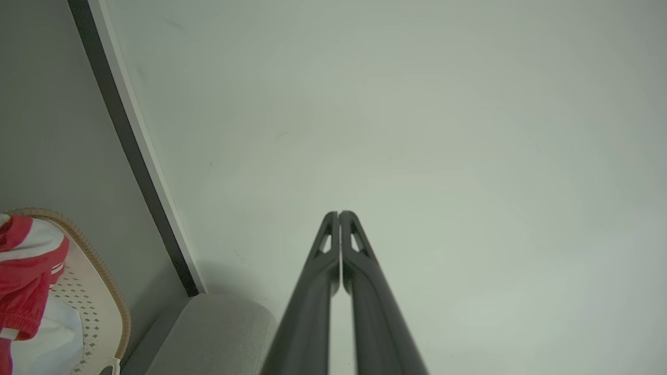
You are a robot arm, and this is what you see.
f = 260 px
what's the gap in depth from the surface at (175,134) to the surface at (175,239)
a: 0.159 metres b: 0.113 metres
Answer:
a
Do you think the surface at (550,240) or the surface at (405,164) is closer to the camera?
a: the surface at (405,164) b: the surface at (550,240)
Answer:
a
Give me the depth of the pale wall near (469,129).
a: 1.078 metres b: 0.538 metres
Answer:
b
For this image, determine the depth of the surface at (79,55).
a: 0.723 metres b: 0.463 metres
Answer:
b
